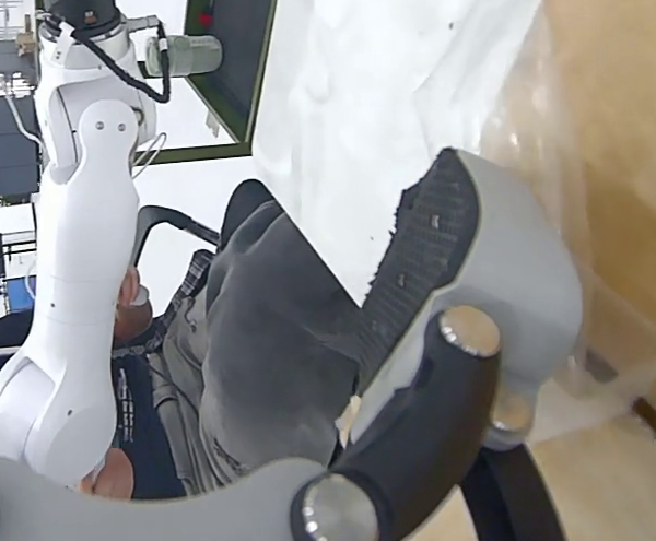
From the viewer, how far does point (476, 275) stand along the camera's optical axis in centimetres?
8.8

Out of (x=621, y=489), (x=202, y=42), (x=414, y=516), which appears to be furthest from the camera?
(x=202, y=42)

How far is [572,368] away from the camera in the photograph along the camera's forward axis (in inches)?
4.92

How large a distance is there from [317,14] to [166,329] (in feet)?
2.237

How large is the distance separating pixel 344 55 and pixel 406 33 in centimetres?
6.6

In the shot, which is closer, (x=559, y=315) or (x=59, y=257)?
(x=559, y=315)

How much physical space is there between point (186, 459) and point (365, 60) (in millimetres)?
653

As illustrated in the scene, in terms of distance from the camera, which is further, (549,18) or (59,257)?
(59,257)

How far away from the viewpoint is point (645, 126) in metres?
0.099

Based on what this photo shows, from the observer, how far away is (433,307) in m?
0.088

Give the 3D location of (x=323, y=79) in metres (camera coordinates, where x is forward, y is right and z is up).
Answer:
(0.436, -0.002, 0.160)

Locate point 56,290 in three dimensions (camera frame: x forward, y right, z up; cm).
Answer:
(43.3, -23.9, -2.5)

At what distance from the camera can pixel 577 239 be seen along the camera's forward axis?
4.55 inches

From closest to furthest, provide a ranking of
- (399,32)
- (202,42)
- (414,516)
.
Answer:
(414,516) < (399,32) < (202,42)

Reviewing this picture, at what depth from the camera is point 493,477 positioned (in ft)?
0.308

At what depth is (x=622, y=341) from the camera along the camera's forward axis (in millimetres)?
115

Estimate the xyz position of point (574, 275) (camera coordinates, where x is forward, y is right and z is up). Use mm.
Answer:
(93, 37, 0)

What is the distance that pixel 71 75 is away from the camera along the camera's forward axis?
347mm

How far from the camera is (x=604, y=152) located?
106 millimetres

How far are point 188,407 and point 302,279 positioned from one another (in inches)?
13.73

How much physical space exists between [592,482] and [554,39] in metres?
0.089

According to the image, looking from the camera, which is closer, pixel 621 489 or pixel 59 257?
pixel 621 489

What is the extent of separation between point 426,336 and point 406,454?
0.67 inches
